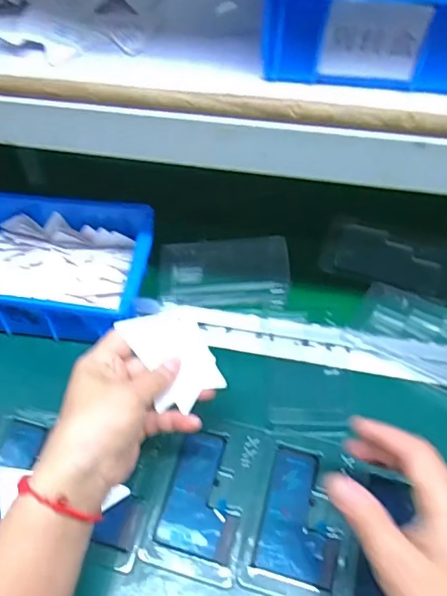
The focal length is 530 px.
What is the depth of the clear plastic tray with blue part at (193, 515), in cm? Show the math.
Endpoints: (230, 424), (184, 577)
True size ≈ 12.8 cm
Apparent size = √((230 - 184)² + (577 - 424)²) = 160 px
Distance from the camera = focal length × true size / apparent size = 530 × 12.8 / 160 = 42.4 cm
